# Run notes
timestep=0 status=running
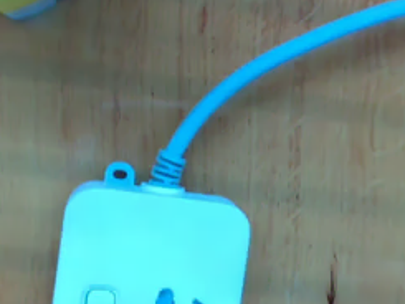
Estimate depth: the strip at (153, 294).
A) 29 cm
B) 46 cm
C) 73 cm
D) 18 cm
A
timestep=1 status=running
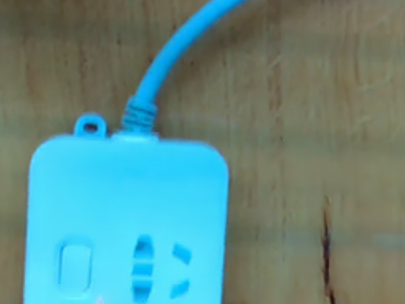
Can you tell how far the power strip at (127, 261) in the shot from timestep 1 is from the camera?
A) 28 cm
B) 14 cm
A
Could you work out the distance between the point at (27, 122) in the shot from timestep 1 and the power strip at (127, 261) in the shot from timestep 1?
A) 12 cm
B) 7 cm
B
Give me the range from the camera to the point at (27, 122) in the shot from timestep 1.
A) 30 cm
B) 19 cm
A
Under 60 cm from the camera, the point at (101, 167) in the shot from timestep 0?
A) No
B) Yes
B
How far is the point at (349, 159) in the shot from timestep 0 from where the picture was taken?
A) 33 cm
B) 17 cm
A
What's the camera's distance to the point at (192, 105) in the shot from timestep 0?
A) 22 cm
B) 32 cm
B
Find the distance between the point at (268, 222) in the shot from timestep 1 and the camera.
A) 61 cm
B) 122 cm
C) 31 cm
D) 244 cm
C
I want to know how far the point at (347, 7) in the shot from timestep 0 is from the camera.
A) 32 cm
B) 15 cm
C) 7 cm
A
